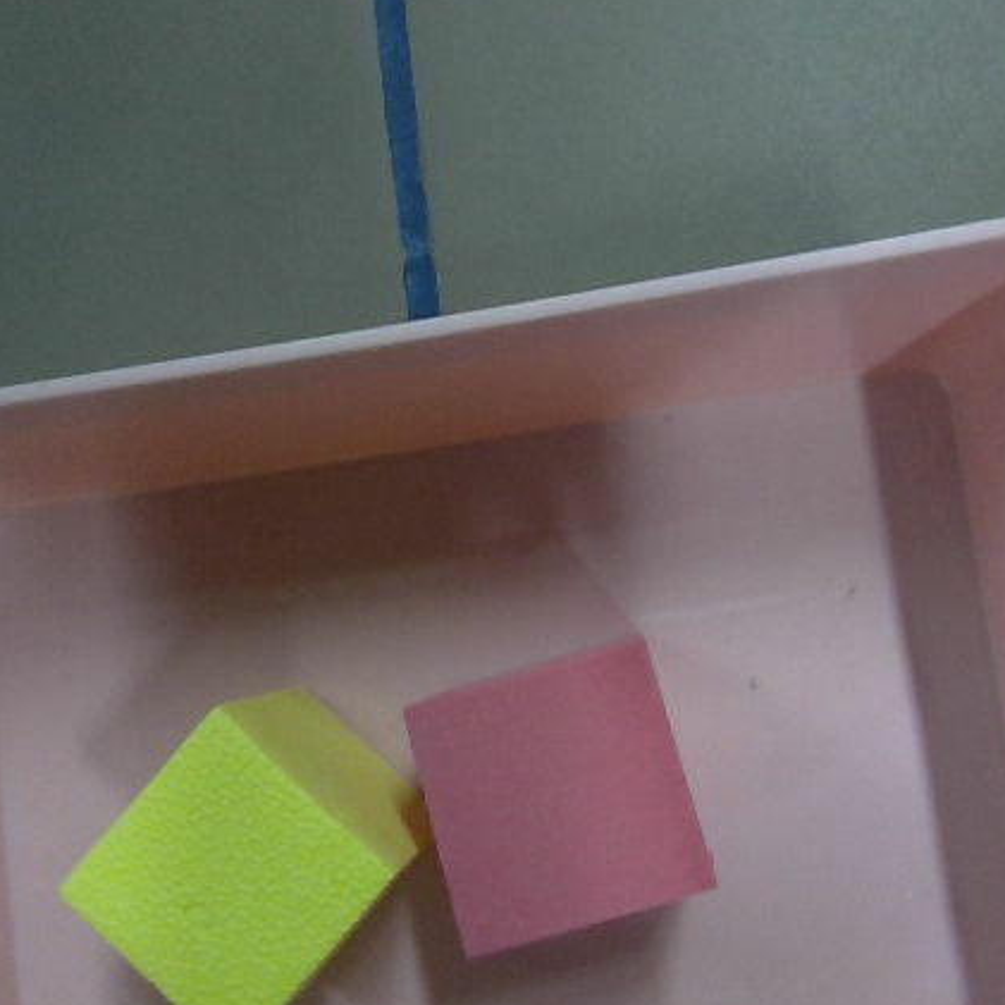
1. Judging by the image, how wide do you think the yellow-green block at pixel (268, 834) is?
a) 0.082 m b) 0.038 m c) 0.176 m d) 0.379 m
a)
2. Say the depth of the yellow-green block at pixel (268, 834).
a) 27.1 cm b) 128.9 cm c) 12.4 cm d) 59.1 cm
a)
